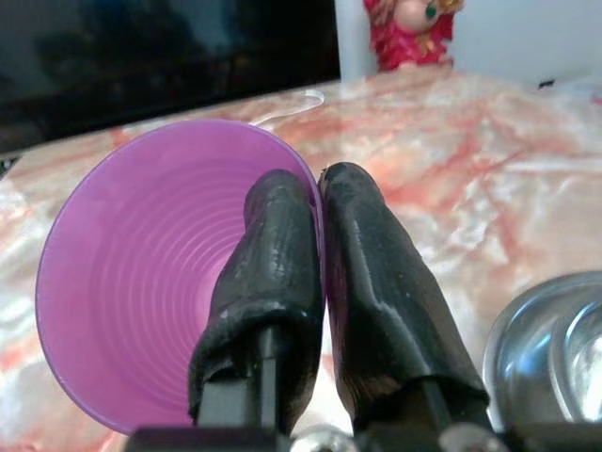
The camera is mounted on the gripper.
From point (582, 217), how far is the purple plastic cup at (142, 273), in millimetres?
About 344 millimetres.

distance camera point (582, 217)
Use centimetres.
Roughly 31.1 centimetres.

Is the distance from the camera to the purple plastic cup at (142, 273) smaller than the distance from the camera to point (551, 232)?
Yes

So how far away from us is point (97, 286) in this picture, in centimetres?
Somewhere near 10.7 centimetres.

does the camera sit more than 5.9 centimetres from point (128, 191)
Yes

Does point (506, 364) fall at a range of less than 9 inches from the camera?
Yes

